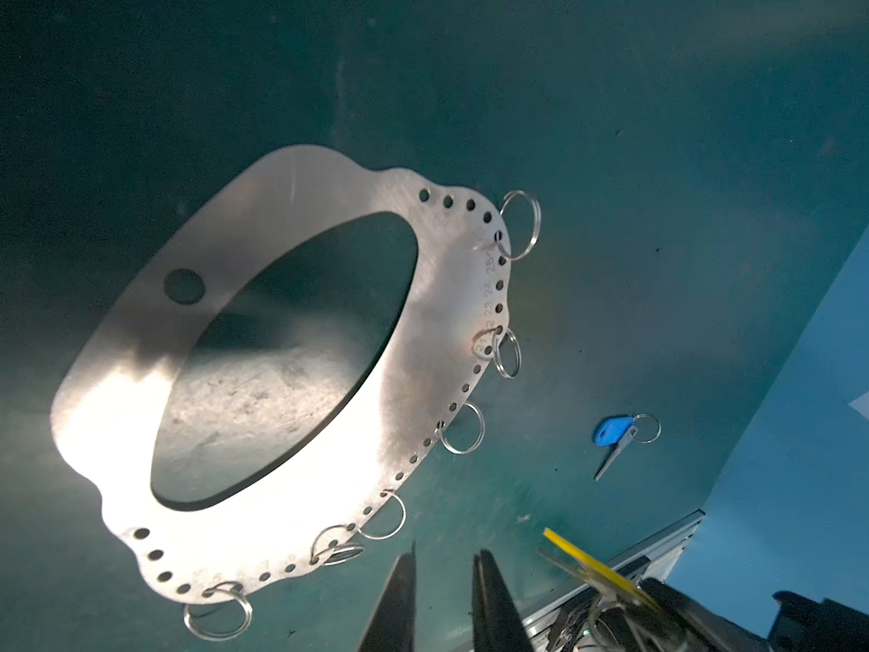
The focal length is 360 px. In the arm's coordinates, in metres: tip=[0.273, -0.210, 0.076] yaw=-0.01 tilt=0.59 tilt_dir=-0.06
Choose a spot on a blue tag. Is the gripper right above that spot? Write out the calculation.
Blue tag: at (615, 426)
Where the gripper would land: (344, 432)
Gap right in the picture ≈ 0.204 m
Gap up in the picture ≈ -0.083 m
Picture right, in the arm's axes = (cos(yaw), sin(yaw)) = (cos(-0.01), sin(-0.01)) = (1.000, -0.010)
Picture up, in the arm's axes = (-sin(yaw), cos(yaw)) = (0.010, 1.000)
Move = gap right × picture right + gap up × picture up = 0.204 × (1.000, -0.010) + (-0.083) × (0.010, 1.000) = (0.203, -0.085) m
New position = tip + move = (0.273, -0.210) + (0.203, -0.085) = (0.476, -0.295) m
Length of the move = √(0.203² + (-0.085)²) = 0.220 m
Lined up (within 0.02 m)? 0.220 ≥ 0.02, so no
